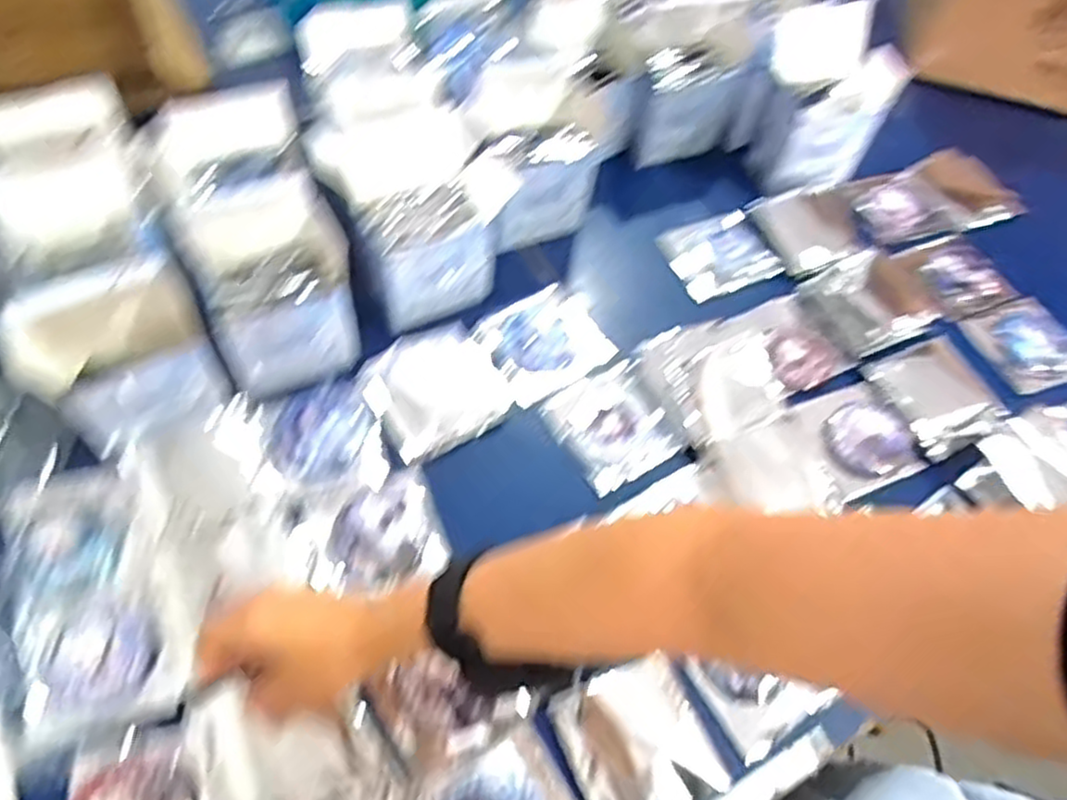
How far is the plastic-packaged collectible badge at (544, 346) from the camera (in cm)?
67.4
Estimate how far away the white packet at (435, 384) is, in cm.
63.1
